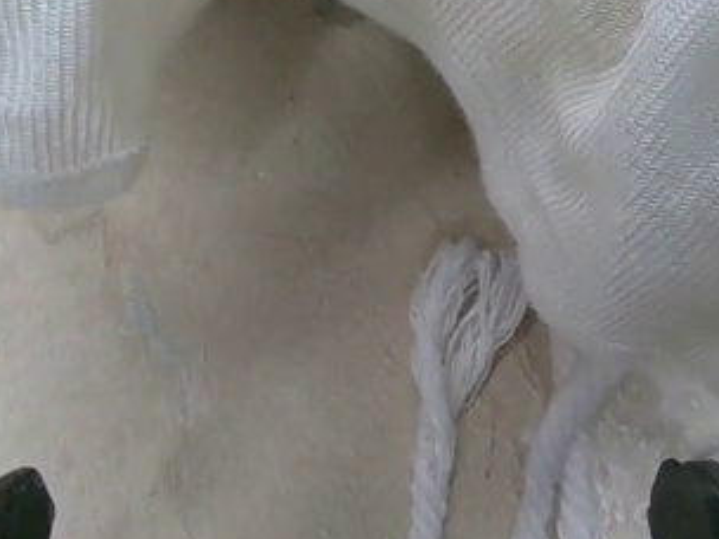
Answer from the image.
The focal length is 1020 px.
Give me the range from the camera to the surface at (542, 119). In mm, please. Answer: The camera is 121 mm from the surface at (542, 119).
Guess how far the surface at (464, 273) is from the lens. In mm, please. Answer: I'd say 192 mm.
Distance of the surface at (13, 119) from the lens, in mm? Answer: The depth is 107 mm.
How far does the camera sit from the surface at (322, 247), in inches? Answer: Close to 7.5 in.
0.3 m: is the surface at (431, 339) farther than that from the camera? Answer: no
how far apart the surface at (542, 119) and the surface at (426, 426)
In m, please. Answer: Looks like 0.082 m.
